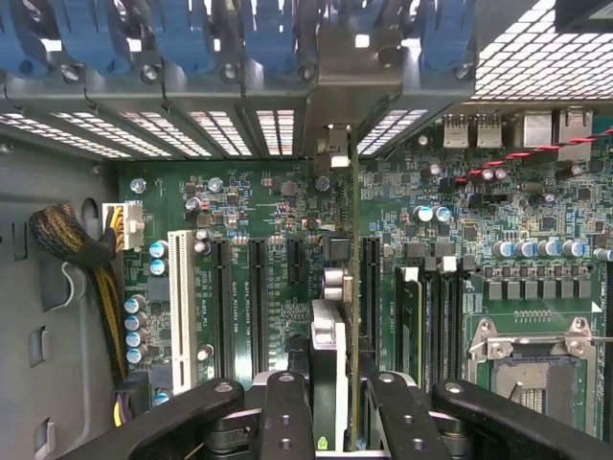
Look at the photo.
The distance from the camera to point column 330, row 195 is 20.8 cm.
The real-world distance between the motherboard at pixel column 288, row 278 and point column 553, row 107 is approximately 15.6 cm.
The camera sees the motherboard at pixel column 288, row 278 at a depth of 20.5 cm.
Of point column 88, row 392 and point column 521, row 313, nearest the camera position is point column 88, row 392.
The real-world distance between point column 313, row 115 and point column 521, row 313 is approximately 17.6 cm.
The vector from point column 330, row 195 to point column 460, row 336 has a length of 10.8 cm.
